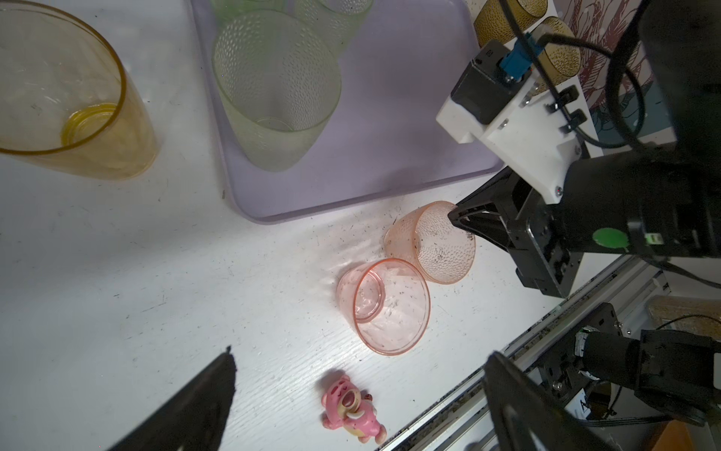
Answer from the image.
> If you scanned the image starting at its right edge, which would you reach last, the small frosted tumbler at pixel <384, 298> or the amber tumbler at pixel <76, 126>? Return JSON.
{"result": "the amber tumbler"}
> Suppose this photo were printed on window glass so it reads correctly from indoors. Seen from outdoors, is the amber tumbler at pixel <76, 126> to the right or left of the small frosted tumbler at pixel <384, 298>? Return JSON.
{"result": "right"}
